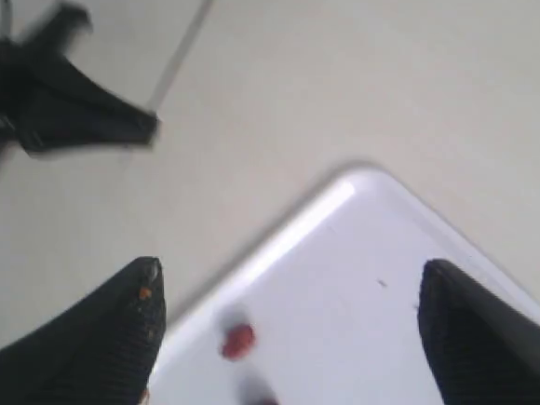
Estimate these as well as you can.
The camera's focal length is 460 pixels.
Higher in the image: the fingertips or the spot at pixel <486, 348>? the fingertips
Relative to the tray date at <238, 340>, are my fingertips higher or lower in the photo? higher
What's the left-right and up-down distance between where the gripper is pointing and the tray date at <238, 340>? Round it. left by 4 cm / down by 16 cm
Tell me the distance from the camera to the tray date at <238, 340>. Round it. 33 cm
